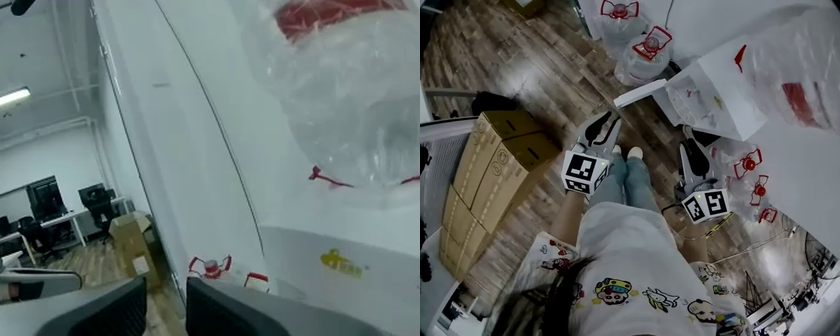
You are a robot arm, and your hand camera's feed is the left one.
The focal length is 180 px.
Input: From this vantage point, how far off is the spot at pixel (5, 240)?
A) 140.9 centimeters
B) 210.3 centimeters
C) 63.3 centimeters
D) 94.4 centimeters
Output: B) 210.3 centimeters
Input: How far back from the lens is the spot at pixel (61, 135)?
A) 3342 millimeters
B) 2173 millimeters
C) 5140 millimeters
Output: A) 3342 millimeters
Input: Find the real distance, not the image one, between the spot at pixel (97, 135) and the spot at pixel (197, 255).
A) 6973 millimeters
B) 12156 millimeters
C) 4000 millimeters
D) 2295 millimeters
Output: C) 4000 millimeters
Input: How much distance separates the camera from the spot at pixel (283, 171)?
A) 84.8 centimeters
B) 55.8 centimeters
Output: B) 55.8 centimeters
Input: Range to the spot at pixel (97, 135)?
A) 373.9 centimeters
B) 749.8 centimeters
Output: A) 373.9 centimeters
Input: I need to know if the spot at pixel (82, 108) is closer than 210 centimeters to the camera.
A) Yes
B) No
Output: B) No
